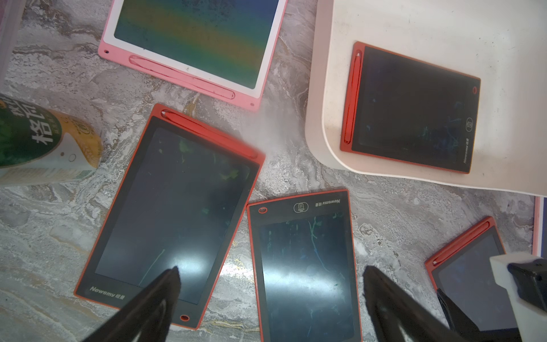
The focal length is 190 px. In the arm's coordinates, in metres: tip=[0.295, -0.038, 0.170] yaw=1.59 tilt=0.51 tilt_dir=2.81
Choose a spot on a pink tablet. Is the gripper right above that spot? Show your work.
Pink tablet: pixel (204, 44)
Where the gripper would land: (248, 211)
Error right in the picture ≈ -0.054 m
Error up in the picture ≈ 0.194 m
Picture right, in the arm's axes = (cos(yaw), sin(yaw)) = (cos(1.59), sin(1.59)) = (-0.019, 1.000)
Picture up, in the arm's axes = (-sin(yaw), cos(yaw)) = (-1.000, -0.019)
Move = error right × picture right + error up × picture up = -0.054 × (-0.019, 1.000) + 0.194 × (-1.000, -0.019) = (-0.193, -0.058) m
New position = tip + move = (0.295, -0.038) + (-0.193, -0.058) = (0.102, -0.096) m
Length of the move = √((-0.193)² + (-0.058)²) = 0.202 m
Lined up (within 0.02 m)? 0.202 ≥ 0.02, so no
